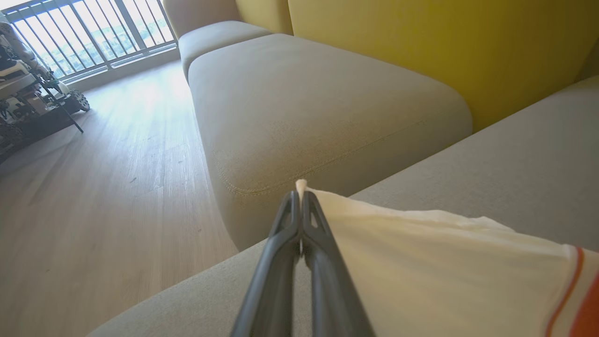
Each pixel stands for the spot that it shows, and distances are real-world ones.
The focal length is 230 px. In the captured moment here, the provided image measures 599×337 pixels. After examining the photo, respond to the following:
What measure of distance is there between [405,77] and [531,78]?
0.820ft

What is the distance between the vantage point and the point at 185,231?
2.558ft

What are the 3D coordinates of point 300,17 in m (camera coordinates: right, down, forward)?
(0.012, -0.687, 1.079)

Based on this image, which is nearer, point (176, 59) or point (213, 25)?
point (213, 25)

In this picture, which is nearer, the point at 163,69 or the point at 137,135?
the point at 137,135

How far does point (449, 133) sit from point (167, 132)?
4.576ft

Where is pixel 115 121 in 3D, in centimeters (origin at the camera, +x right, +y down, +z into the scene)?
(-134.8, -28.8, 164.4)

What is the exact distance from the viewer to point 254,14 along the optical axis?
1.627m

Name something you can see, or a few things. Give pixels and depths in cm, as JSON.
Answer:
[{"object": "garment", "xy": [420, 261], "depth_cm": 18.6}, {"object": "yellow backrest", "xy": [420, 47], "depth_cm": 57.5}]

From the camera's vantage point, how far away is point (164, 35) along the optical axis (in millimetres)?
2767

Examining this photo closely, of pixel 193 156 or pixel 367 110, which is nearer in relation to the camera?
pixel 367 110

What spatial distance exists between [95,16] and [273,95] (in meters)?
3.229

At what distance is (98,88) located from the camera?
98.66 inches

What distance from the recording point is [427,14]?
0.527 m

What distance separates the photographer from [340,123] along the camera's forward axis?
0.435m

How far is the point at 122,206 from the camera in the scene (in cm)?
93.4

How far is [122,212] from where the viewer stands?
2.982 ft

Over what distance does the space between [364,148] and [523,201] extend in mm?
238
